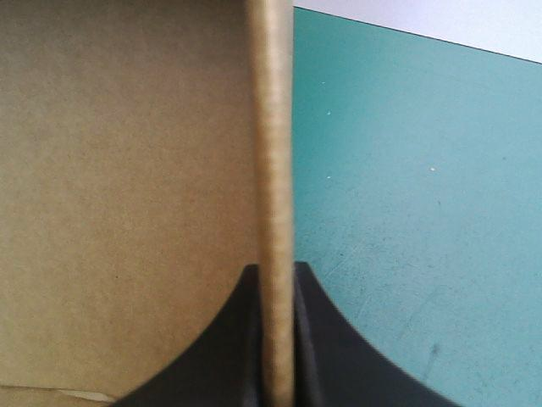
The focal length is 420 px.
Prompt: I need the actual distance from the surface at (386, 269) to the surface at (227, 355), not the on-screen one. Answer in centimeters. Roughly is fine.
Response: Roughly 38 cm.

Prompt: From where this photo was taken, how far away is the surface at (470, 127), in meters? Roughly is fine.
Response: Roughly 0.48 m.

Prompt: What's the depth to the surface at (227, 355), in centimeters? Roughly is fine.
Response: Roughly 7 cm.

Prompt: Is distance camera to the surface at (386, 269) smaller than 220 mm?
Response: No.

